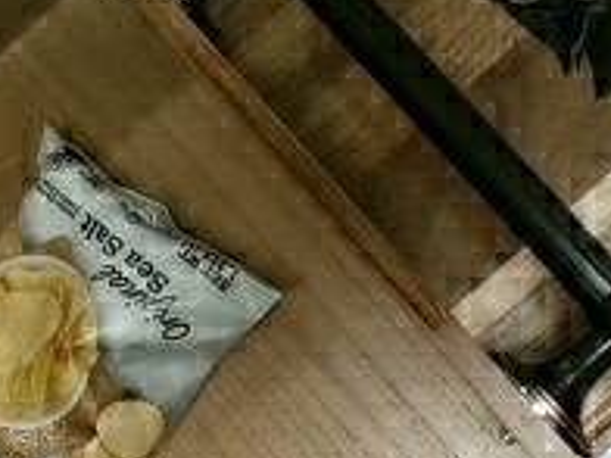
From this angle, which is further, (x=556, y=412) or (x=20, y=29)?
(x=20, y=29)

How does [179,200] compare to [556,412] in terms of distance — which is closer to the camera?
[556,412]

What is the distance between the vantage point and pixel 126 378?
395 millimetres

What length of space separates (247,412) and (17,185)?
0.484 ft

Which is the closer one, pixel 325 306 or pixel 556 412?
pixel 556 412

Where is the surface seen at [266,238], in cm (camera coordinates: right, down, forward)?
(-1.7, 0.4, 42.7)

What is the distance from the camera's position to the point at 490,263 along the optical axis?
42.6cm

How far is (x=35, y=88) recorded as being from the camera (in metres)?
0.456

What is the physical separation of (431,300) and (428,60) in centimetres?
10.2

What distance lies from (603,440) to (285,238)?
6.45 inches

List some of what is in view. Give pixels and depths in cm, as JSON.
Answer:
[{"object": "black bar handle", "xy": [456, 138], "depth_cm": 36.7}]

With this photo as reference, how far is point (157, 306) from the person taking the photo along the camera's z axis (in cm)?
38.5

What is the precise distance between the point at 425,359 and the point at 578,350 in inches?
3.16

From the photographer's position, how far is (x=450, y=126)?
0.369 metres

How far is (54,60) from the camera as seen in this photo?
456mm

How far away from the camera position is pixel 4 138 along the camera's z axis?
45.5cm

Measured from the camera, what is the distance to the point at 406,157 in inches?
17.29

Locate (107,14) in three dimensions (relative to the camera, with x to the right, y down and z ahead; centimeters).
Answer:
(-9.0, -9.9, 45.5)
